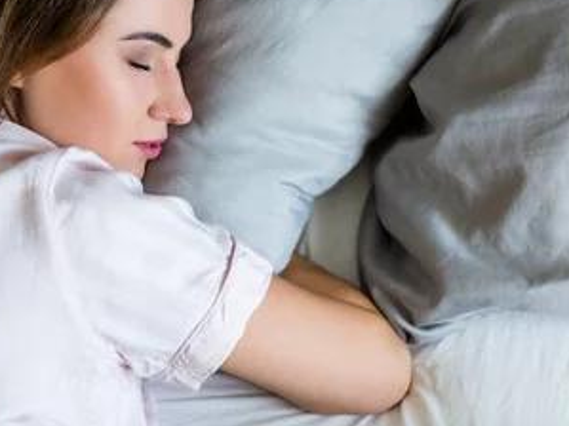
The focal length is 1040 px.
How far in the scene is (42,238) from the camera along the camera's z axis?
2.79 feet

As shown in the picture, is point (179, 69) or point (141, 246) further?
point (179, 69)

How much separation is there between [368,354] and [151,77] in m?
0.34

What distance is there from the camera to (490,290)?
3.27 ft

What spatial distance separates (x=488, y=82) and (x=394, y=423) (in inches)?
13.8

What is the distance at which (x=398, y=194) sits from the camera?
106 cm

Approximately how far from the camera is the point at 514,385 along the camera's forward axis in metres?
1.02

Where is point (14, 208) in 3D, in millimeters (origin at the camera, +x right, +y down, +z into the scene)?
(-223, -4, 863)

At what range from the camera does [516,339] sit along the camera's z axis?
104cm

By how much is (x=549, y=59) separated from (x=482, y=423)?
1.16ft

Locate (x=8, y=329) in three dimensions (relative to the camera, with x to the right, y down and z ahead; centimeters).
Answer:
(-22, 10, 85)

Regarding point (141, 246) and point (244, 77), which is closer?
point (141, 246)

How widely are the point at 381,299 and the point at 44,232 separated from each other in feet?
1.25

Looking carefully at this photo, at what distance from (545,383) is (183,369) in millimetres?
356

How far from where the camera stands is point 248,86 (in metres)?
1.05

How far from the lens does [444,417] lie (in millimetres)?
1020

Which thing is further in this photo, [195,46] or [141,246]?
[195,46]

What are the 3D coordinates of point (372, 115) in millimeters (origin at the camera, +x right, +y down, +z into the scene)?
(93, -104, 1094)

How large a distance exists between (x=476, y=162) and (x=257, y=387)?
329 mm

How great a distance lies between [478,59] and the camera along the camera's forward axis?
101cm

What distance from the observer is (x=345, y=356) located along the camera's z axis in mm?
997
